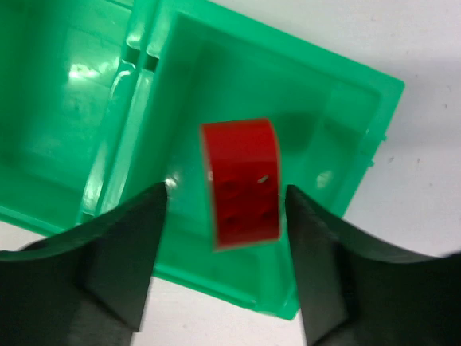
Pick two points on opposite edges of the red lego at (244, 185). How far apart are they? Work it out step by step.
True span ~ 6.0 cm
Opposite edges: (238, 120), (250, 245)
Apparent span = sqrt((250 - 238)**2 + (245 - 120)**2) = 126 px
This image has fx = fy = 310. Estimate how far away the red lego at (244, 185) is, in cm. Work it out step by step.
Depth = focal length * true span / apparent span = 310 * 6.0 / 126 = 14.8 cm
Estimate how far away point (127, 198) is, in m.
0.165
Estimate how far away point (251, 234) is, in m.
0.148
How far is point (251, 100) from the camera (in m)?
0.220
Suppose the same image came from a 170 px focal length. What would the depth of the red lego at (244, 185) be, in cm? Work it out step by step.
Depth = focal length * true span / apparent span = 170 * 6.0 / 126 = 8.1 cm
